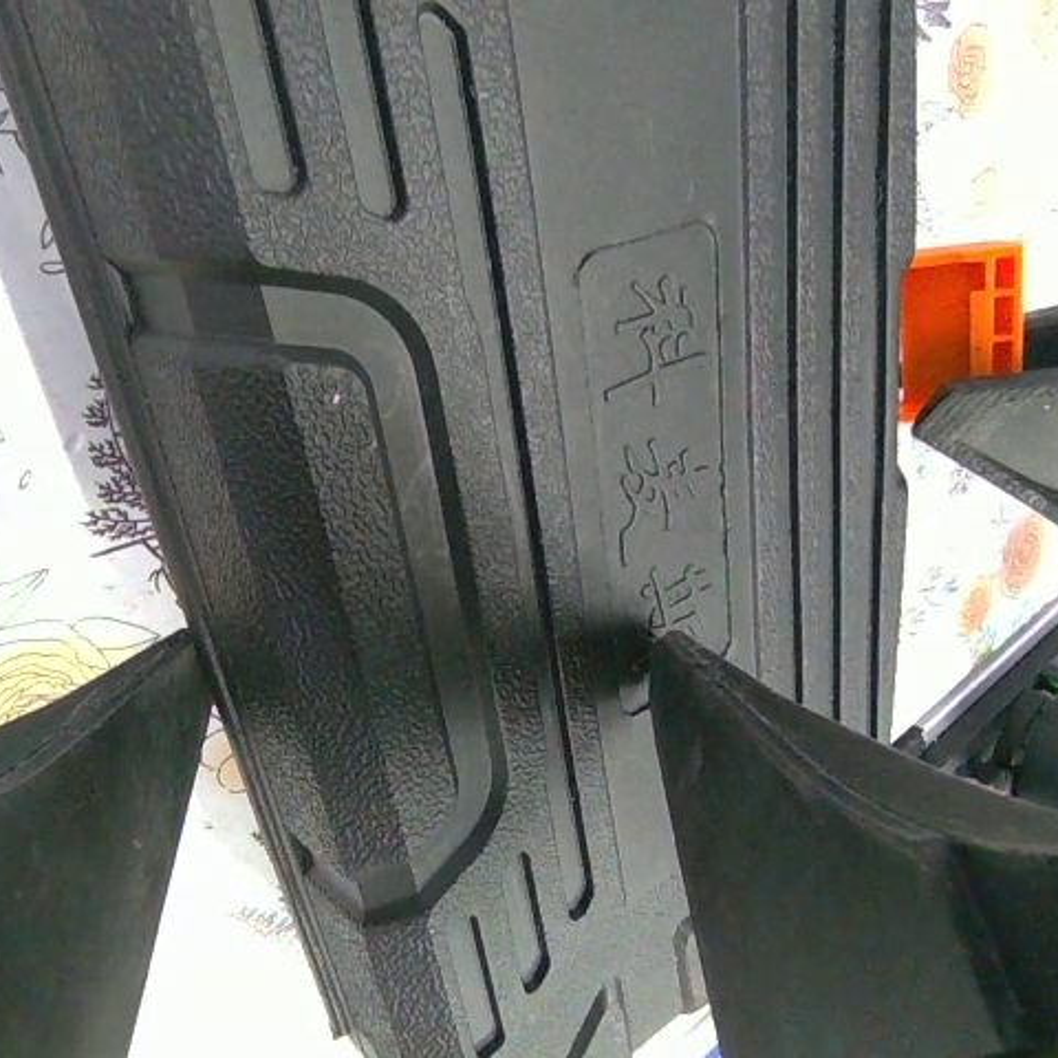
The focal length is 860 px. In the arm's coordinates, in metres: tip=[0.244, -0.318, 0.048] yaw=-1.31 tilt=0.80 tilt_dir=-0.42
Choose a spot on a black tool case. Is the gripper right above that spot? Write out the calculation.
Black tool case: at (488, 307)
Going straight down, the gripper lands at: (424, 648)
Error right in the picture ≈ -0.006 m, after correcting for the viewing angle (in raw pixels, the point is right of the landing spot)
Error up in the picture ≈ 0.058 m
Picture right, in the arm's axes = (cos(yaw), sin(yaw)) = (cos(-1.31), sin(-1.31)) = (0.258, -0.966)
Picture up, in the arm's axes = (-sin(yaw), cos(yaw)) = (0.966, 0.258)
Move = error right × picture right + error up × picture up = -0.006 × (0.258, -0.966) + 0.058 × (0.966, 0.258) = (0.054, 0.021) m
New position = tip + move = (0.244, -0.318) + (0.054, 0.021) = (0.298, -0.297) m
Distance to move = √(0.054² + 0.021²) = 0.058 m
Lined up (within 0.02 m)? 0.058 ≥ 0.02, so no
